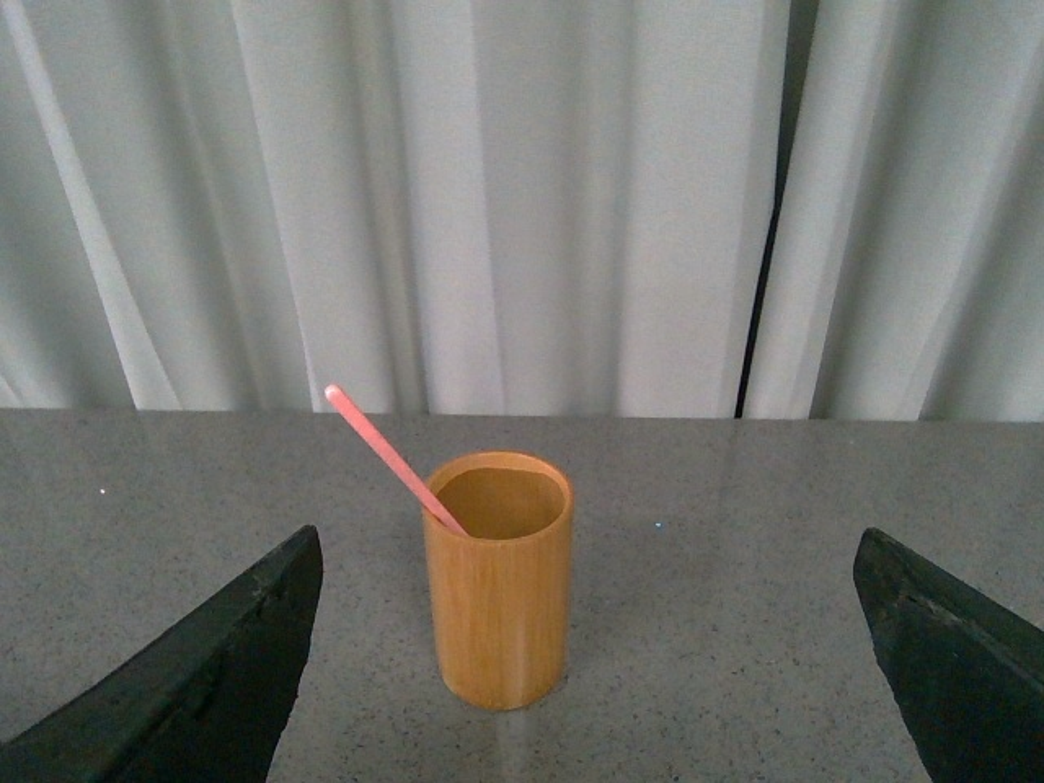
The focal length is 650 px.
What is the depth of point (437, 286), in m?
0.593
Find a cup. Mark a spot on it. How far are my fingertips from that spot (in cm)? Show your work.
Where the fingertips would meet: pixel (574, 546), depth ≈ 10.0 cm
Cup: pixel (498, 578), depth ≈ 31.9 cm
Ahead = object depth - fingertip depth = 31.9 - 10.0 = 21.9 cm
Right of the fingertips ≈ -2.0 cm
Down from the fingertips ≈ 6.5 cm
Distance = √(ahead² + right² + down²) = √(21.9² + (-2.0)² + 6.5²) = 22.9 cm
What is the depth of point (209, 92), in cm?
55.3
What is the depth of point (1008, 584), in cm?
45.6
